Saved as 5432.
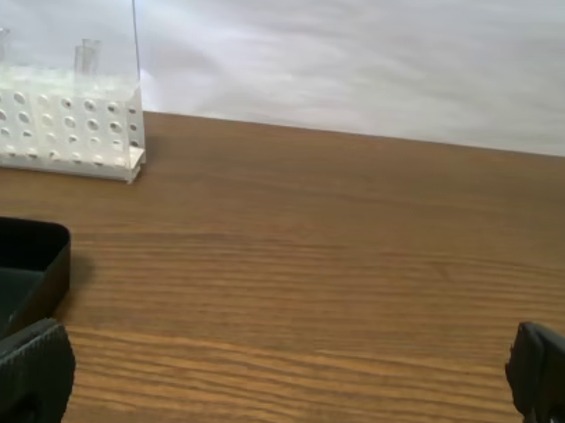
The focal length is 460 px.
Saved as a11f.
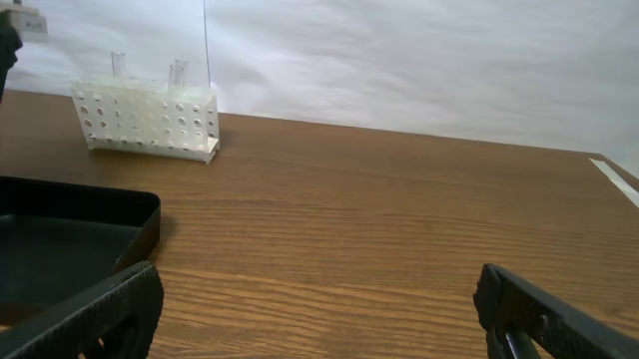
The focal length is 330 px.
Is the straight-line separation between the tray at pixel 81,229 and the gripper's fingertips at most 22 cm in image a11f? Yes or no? No
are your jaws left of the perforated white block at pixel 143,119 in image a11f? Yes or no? No
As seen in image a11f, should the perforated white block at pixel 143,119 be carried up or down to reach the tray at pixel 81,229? down
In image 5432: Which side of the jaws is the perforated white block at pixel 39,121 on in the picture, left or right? left
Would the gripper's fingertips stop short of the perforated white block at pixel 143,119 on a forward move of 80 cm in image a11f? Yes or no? No
